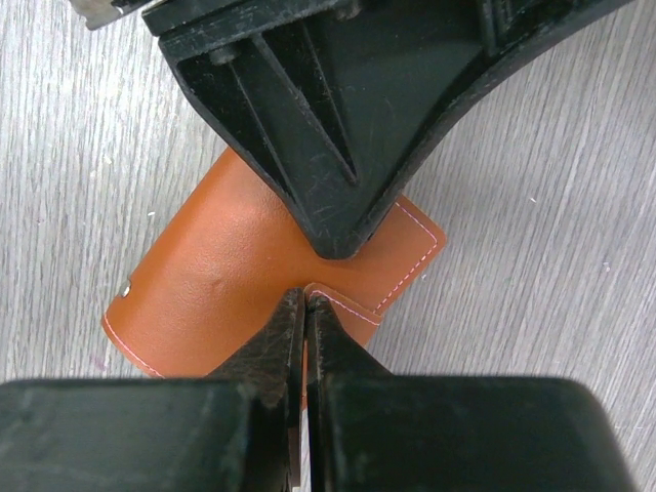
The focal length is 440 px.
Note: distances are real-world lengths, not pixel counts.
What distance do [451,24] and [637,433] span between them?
228 mm

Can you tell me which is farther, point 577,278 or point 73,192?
point 577,278

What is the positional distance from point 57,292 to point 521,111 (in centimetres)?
18.8

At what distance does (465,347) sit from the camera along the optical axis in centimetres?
19.1

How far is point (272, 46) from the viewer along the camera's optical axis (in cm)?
8.5

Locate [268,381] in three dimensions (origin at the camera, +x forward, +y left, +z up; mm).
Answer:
(76, 10, -24)

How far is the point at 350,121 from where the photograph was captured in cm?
10.3

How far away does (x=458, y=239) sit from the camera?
17.9cm

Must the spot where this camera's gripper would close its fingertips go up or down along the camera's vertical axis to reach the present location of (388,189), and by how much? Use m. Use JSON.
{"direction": "up", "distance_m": 0.034}

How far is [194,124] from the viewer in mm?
155

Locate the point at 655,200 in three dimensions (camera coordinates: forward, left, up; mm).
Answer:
(187, -136, 19)

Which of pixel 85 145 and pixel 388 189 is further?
pixel 85 145

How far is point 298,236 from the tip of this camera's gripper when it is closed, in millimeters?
23

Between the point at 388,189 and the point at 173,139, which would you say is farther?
the point at 173,139

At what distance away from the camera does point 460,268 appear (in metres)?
0.182

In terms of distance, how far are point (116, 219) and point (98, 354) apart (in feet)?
0.179

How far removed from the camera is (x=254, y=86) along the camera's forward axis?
4.12 inches

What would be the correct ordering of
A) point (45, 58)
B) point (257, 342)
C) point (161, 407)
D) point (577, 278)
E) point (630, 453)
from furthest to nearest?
1. point (630, 453)
2. point (577, 278)
3. point (45, 58)
4. point (257, 342)
5. point (161, 407)

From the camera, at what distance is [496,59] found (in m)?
0.076

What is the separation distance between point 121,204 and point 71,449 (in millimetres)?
142

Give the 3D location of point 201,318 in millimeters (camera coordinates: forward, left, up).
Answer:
(152, 44, -25)

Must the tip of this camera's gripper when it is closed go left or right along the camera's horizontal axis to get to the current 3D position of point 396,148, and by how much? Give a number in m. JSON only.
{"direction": "right", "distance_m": 0.023}

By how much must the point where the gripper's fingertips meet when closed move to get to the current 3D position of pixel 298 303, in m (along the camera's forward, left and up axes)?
(-0.017, 0.001, 0.003)

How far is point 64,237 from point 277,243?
0.079m

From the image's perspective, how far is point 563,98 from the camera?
0.562 ft

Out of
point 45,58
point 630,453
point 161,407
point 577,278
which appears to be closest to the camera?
point 161,407

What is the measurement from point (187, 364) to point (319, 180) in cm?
8.4
